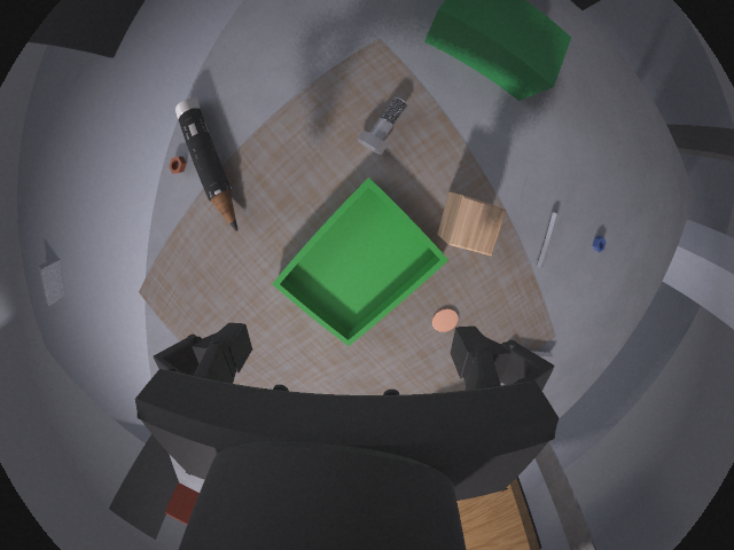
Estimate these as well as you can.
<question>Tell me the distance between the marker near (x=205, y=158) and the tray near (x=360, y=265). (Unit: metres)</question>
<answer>0.132 meters</answer>
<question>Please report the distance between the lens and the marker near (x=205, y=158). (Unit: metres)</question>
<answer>0.136 meters</answer>
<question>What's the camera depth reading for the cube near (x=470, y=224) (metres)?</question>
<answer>0.138 meters</answer>
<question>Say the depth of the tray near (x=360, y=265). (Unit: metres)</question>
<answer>0.177 meters</answer>
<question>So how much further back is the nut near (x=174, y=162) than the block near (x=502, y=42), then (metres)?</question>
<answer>0.062 meters</answer>
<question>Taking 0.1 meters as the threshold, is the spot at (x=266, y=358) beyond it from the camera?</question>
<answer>yes</answer>
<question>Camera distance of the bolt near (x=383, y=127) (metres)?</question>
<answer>0.135 meters</answer>
